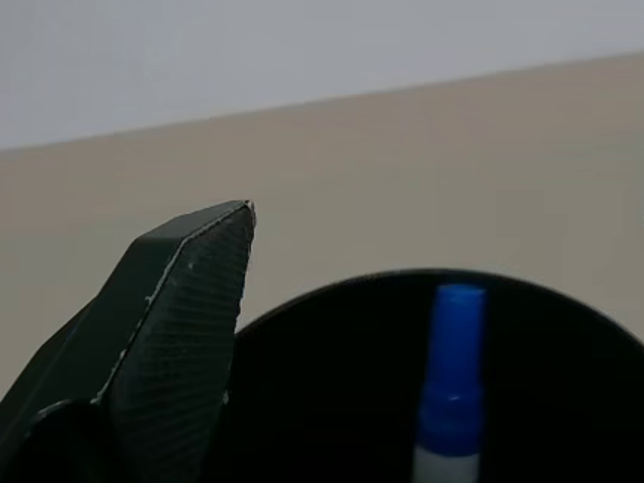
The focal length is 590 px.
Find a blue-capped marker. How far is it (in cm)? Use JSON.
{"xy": [451, 397], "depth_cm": 12.8}
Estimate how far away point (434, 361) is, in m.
0.129
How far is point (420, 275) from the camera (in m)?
0.137
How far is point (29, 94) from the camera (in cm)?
58.1
